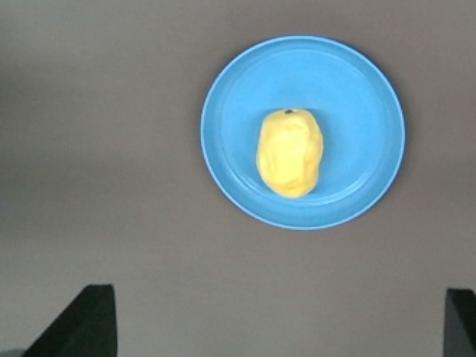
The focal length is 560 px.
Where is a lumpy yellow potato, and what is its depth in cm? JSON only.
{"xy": [291, 146], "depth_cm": 51.5}
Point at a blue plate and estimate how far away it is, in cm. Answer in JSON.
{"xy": [310, 72], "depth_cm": 54.6}
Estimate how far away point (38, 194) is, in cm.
59.9
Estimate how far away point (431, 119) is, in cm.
55.7
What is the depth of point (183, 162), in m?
0.58
